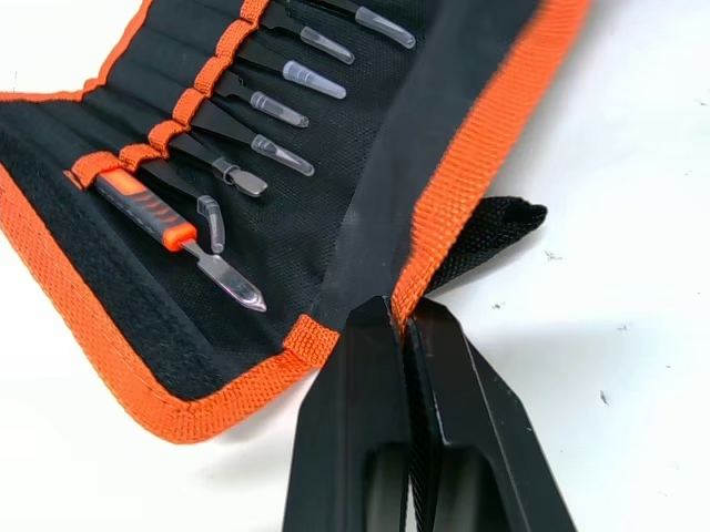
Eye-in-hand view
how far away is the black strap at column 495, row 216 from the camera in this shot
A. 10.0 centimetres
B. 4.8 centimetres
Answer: A
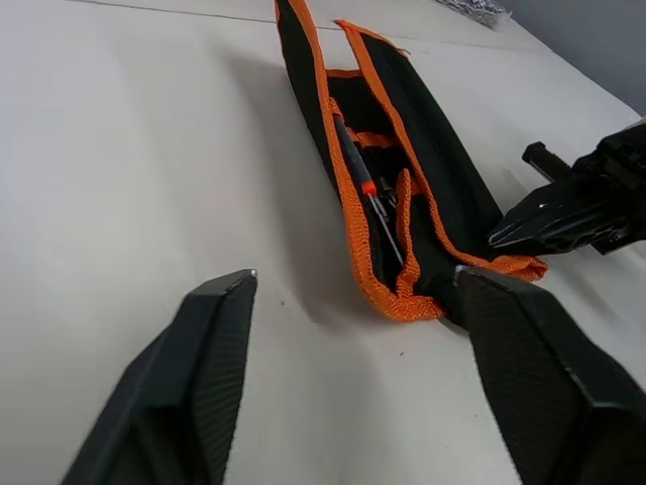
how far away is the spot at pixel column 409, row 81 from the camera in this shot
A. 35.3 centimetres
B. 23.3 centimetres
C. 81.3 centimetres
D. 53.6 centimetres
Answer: B
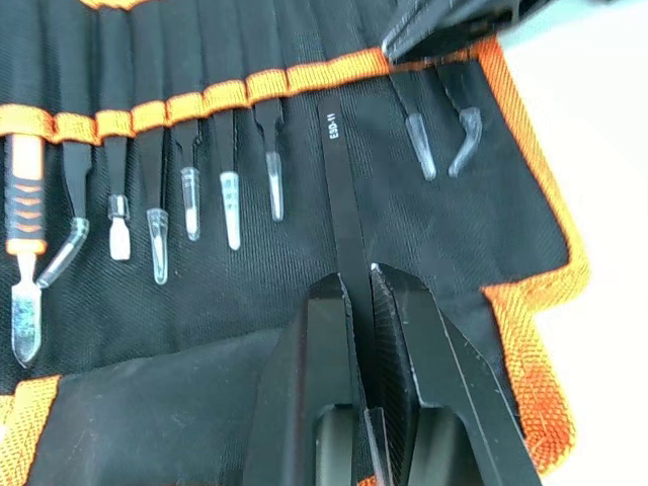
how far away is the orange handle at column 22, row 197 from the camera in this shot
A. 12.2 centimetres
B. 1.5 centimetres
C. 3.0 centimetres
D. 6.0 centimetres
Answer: A
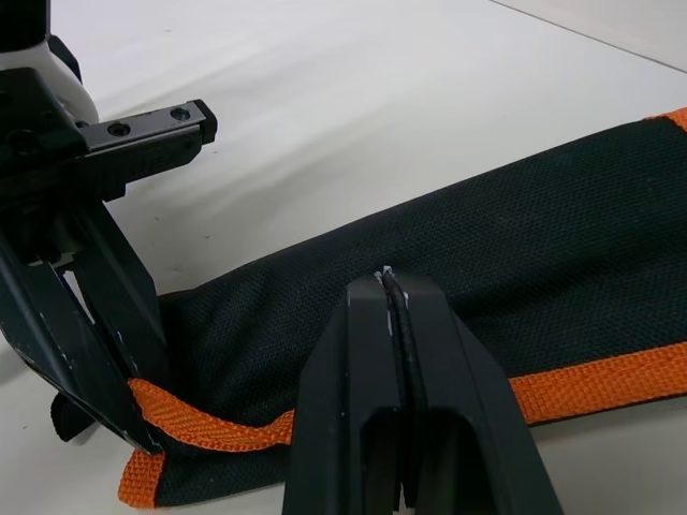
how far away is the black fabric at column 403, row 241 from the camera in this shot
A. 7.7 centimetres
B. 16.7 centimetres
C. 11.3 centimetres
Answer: C
